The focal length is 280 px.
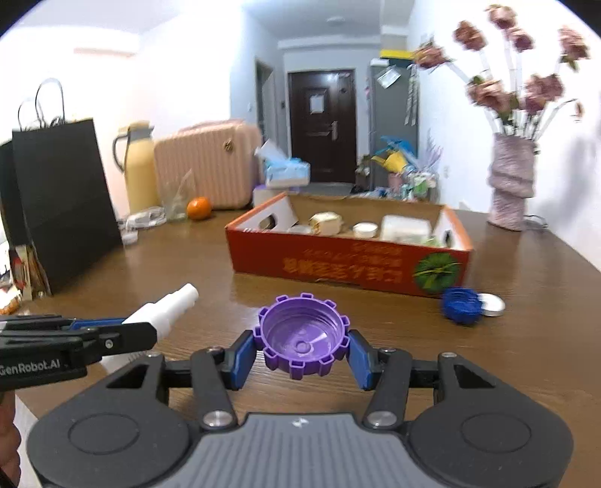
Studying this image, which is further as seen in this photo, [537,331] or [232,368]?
[537,331]

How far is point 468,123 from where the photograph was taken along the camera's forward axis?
4.046ft

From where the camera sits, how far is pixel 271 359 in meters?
0.125

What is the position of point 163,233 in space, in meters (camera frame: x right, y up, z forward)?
(-0.335, 0.092, 0.618)

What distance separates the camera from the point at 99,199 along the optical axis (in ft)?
1.644

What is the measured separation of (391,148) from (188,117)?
7.354ft

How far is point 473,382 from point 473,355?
0.209 metres

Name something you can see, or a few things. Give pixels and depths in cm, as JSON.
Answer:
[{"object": "purple cap", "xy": [302, 334], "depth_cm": 14.6}, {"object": "small white lid", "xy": [492, 304], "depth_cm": 28.9}]

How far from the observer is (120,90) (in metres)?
2.500

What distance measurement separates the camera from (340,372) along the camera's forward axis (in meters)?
0.238

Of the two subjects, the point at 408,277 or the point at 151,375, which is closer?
the point at 151,375

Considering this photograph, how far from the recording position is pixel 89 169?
0.458m

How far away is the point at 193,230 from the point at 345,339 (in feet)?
1.868

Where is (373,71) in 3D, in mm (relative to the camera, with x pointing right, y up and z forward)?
(800, 2208, 2427)

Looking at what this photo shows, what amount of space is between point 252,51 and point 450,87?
2.674 m

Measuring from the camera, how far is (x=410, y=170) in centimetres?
217.6

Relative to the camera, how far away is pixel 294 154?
4.707m

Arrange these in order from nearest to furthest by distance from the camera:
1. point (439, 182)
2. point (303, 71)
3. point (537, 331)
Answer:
point (537, 331)
point (439, 182)
point (303, 71)
